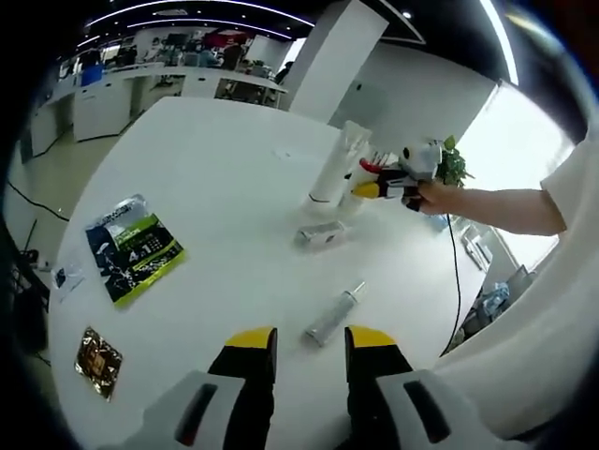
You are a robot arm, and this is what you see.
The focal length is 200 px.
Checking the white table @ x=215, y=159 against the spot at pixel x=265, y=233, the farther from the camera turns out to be the white table @ x=215, y=159.
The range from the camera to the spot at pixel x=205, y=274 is 21.1 centimeters.
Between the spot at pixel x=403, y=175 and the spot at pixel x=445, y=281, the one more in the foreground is the spot at pixel x=403, y=175.
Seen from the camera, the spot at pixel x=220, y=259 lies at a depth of 23.4 centimeters.
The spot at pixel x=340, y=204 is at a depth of 39.3 centimeters.
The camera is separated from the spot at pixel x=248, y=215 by 30.6 centimeters.
